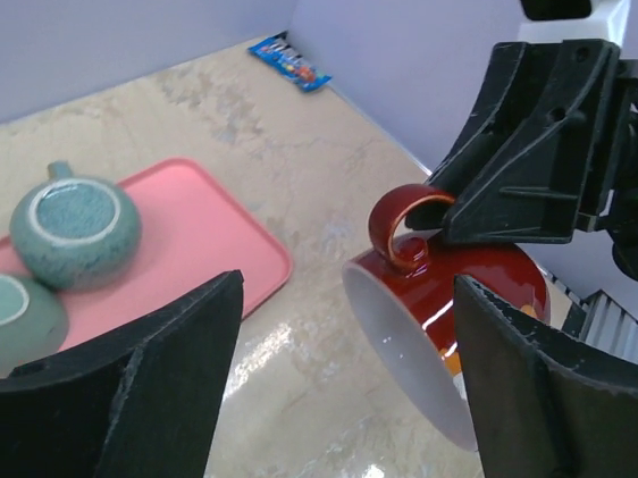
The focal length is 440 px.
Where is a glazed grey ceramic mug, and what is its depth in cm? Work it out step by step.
Position in the image: (76, 225)
Edge pixels: (39, 280), (112, 184)
Span in the image = √((112 - 39)² + (280 - 184)²) = 121 px
True span ≈ 10.6 cm
Distance = focal length × true span / span in the image = 440 × 10.6 / 121 = 38.5 cm
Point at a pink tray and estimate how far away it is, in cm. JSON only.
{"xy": [200, 234], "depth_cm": 52.8}
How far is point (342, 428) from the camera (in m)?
0.470
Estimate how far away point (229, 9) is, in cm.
68.5
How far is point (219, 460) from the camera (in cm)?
41.1
